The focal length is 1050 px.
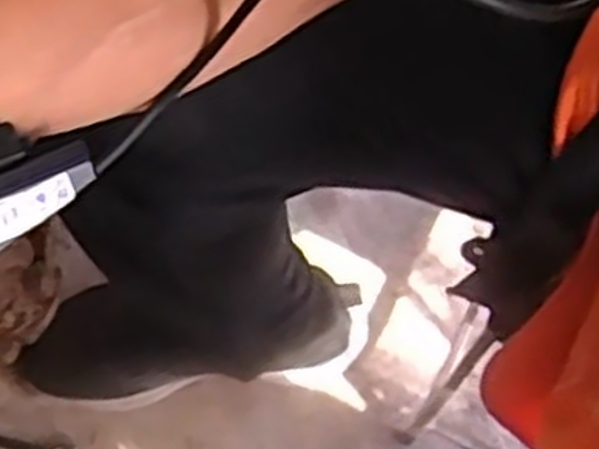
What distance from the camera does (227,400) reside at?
2.892 feet

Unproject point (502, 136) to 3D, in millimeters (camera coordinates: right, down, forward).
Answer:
(101, -44, 535)

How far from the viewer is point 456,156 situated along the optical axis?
0.542m

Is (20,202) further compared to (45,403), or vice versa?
(45,403)

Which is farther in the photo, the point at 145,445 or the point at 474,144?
the point at 145,445

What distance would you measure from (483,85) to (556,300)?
12.2 centimetres

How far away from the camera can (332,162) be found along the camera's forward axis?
1.774 feet

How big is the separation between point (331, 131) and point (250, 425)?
0.411m

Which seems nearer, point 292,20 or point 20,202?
point 20,202

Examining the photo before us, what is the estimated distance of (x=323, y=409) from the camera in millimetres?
891

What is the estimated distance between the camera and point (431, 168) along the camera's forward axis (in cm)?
54.4

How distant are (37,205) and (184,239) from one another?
166 mm

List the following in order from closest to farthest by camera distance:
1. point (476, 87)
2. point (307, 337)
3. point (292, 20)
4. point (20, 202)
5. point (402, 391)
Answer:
point (20, 202), point (292, 20), point (476, 87), point (307, 337), point (402, 391)

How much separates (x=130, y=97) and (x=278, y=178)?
14.0cm

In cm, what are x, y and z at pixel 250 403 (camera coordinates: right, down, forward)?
(-4.1, 15.1, 88.3)

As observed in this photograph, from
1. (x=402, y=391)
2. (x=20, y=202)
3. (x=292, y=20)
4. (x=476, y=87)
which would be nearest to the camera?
(x=20, y=202)

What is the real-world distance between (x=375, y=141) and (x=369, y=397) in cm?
40.5

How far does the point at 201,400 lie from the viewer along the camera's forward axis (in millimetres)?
876

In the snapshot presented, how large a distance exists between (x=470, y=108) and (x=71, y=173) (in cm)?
22.5

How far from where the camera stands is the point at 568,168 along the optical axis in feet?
1.729

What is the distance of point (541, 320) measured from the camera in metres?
0.570

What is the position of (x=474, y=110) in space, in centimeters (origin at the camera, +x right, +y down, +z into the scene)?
(8.7, -5.7, 53.3)

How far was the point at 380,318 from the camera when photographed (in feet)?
3.049
